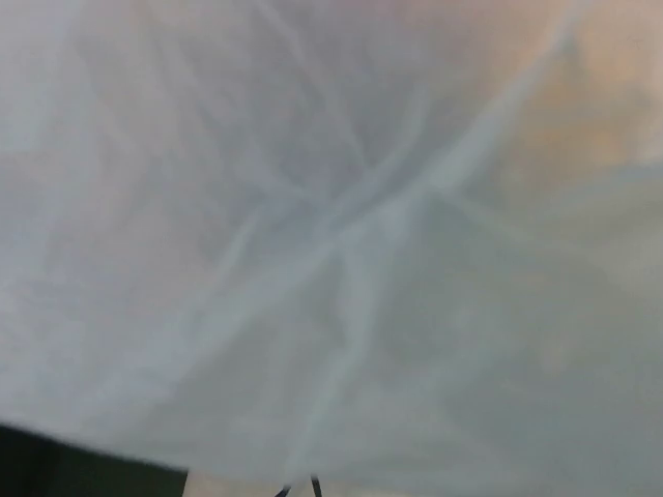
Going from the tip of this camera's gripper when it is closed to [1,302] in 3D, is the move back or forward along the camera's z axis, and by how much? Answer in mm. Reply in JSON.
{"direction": "back", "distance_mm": 22}

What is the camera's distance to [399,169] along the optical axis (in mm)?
160

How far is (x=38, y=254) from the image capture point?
0.430 ft

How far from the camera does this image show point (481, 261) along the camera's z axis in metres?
0.173

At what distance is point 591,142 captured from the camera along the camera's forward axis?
178mm

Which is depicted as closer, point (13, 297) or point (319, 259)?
point (13, 297)

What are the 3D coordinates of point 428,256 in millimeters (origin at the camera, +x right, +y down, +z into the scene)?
(36, 3, 167)

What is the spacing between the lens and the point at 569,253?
0.592 feet

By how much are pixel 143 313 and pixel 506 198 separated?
136 mm

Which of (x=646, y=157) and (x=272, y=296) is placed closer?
(x=272, y=296)

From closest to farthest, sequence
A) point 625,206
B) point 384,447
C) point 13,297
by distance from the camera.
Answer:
point 13,297
point 384,447
point 625,206

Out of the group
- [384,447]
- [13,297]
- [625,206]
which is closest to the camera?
[13,297]

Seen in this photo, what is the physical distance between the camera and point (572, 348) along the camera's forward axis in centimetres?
18.0

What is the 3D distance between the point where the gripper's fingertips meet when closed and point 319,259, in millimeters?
18

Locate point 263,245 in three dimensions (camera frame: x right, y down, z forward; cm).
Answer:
(-2.3, -0.1, 15.4)

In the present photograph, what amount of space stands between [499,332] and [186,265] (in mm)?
123

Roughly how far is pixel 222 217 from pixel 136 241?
1.08 inches

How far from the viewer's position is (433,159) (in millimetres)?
163

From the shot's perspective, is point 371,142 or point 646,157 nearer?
point 371,142

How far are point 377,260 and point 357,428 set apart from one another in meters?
0.059

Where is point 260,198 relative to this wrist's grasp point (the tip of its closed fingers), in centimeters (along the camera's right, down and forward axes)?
(-2.0, -3.6, 0.2)

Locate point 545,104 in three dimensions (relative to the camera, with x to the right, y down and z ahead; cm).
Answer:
(8.2, -5.6, 17.1)

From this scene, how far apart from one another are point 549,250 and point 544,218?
0.50 inches

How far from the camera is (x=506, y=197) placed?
172mm

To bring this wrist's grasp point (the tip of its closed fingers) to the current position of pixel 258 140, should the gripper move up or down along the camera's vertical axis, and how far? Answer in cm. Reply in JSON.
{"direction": "up", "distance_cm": 5.4}

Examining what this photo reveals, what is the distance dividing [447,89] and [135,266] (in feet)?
0.399

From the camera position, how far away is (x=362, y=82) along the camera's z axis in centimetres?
15.2
